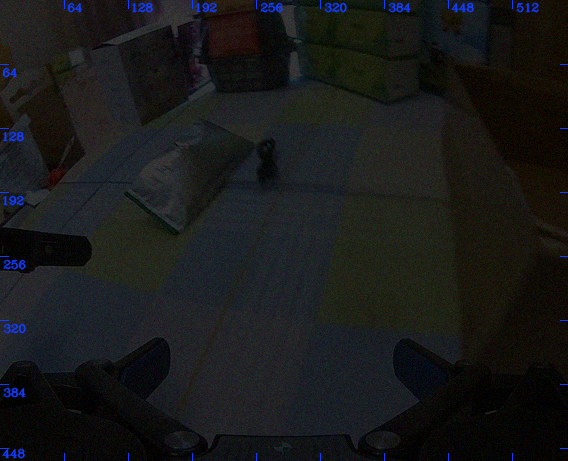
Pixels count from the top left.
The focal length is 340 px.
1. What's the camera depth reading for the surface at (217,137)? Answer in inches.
roughly 17.2 inches
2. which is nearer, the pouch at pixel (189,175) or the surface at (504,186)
the surface at (504,186)
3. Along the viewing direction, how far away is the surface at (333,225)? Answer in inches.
roughly 13.5 inches
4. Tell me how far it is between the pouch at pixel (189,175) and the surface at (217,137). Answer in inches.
roughly 3.2 inches
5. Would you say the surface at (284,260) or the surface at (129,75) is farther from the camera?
the surface at (129,75)
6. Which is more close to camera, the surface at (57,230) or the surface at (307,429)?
the surface at (307,429)
